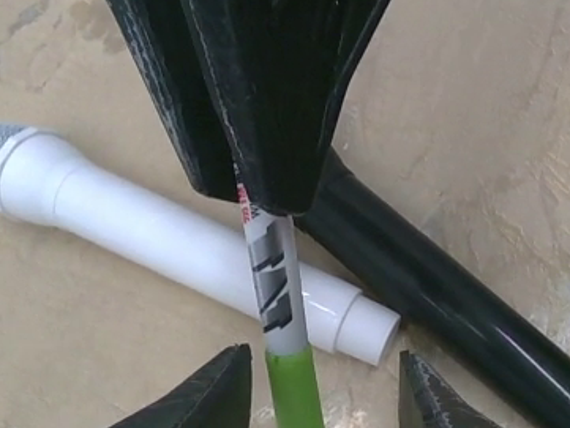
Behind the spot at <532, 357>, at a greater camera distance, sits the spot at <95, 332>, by 8.3 centimetres.
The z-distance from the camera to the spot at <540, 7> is 33.7 centimetres.
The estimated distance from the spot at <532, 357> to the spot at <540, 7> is 20.7 centimetres.
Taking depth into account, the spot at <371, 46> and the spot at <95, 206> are 17.2 centimetres apart.
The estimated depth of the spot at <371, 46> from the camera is 35.1 centimetres.
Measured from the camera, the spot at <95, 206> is 30.2 centimetres away.
